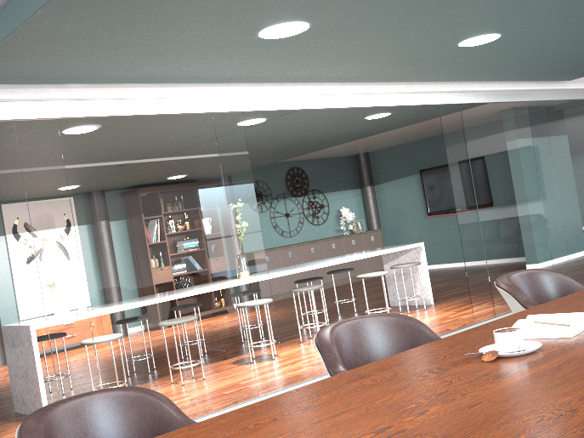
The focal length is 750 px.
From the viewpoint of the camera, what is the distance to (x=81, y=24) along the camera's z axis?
298cm

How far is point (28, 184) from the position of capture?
12.6 feet

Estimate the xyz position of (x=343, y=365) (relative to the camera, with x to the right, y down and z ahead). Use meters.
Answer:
(0.15, 0.44, 2.27)

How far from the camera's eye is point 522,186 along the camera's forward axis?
268 inches

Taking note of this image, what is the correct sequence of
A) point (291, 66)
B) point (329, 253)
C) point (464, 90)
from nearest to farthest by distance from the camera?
point (291, 66) → point (464, 90) → point (329, 253)

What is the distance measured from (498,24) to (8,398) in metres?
3.31

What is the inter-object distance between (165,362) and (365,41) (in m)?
2.11

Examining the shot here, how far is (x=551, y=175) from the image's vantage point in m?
7.13

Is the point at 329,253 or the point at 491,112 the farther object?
the point at 329,253

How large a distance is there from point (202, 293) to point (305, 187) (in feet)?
28.6

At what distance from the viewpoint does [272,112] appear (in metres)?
6.08

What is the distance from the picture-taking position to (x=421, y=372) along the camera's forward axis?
5.87 ft

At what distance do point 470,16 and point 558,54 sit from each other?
6.41 feet

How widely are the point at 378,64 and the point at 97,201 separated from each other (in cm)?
201

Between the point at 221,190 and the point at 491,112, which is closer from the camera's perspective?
the point at 221,190

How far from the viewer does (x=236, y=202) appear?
15.5ft

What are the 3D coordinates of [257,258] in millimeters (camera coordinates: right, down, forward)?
(-217, 254, 4777)

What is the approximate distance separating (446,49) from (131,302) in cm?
249

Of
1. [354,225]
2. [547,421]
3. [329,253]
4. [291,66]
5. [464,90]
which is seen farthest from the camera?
[354,225]

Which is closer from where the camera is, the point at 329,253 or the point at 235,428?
the point at 235,428

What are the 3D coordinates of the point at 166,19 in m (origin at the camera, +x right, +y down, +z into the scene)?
(-0.52, -0.83, 3.13)

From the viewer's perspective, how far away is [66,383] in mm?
3841

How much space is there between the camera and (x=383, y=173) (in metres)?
13.8
